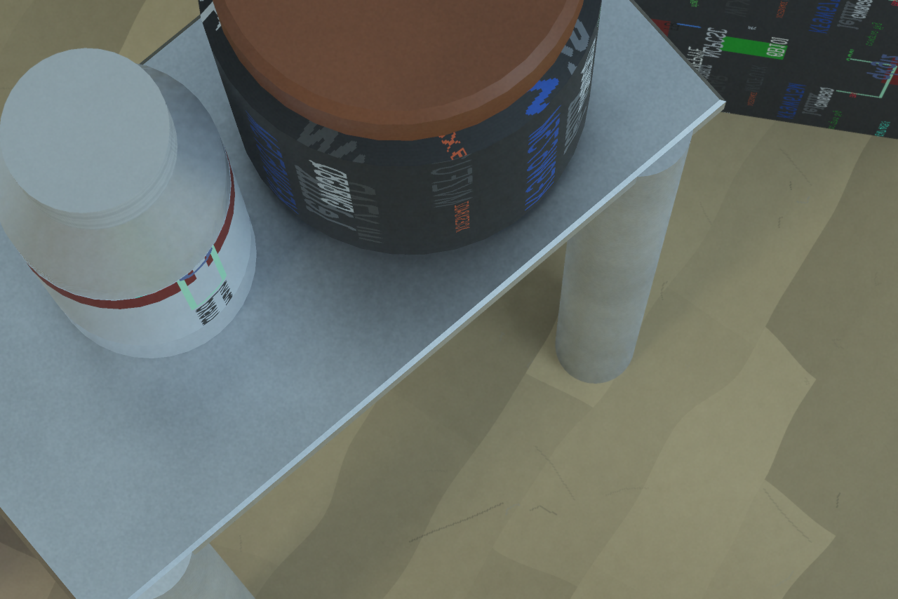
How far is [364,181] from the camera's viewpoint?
1.750 feet

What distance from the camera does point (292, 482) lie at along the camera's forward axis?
0.847 m

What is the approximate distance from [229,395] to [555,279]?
27.8 cm

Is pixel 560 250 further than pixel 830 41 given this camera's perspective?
Yes

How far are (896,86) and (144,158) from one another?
1.198 ft

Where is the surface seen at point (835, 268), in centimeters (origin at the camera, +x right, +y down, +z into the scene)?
(11.7, -0.9, 85.8)

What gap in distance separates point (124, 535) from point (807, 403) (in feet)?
1.036

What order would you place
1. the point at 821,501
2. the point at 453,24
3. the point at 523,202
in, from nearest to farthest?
the point at 453,24, the point at 523,202, the point at 821,501

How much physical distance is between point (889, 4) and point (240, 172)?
0.716 feet

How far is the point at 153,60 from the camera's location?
1.996ft

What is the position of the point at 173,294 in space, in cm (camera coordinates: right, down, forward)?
(-5.3, -0.1, 54.4)

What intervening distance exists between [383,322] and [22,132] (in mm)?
119

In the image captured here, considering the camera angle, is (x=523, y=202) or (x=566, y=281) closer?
(x=523, y=202)

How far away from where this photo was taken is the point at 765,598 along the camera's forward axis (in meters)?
0.838

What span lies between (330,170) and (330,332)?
0.233 ft

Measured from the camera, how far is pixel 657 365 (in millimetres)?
853

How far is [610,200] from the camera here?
60.3cm

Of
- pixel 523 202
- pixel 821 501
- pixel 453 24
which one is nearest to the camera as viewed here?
pixel 453 24

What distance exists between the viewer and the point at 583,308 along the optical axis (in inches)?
29.62

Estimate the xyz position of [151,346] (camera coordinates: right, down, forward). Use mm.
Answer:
(-61, 10, 582)

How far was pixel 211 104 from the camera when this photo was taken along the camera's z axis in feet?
1.989

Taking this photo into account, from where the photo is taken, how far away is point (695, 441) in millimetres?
848
